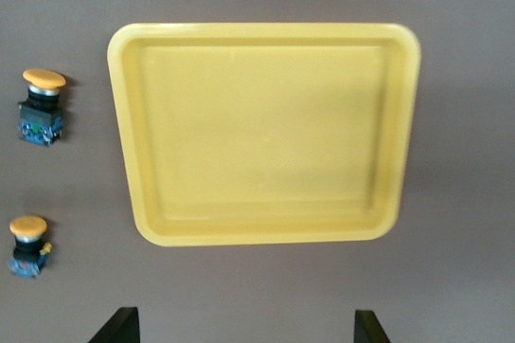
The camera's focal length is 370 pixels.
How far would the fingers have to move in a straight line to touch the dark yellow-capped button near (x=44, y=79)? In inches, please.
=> about 14.2 inches
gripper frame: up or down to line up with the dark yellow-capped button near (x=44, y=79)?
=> up
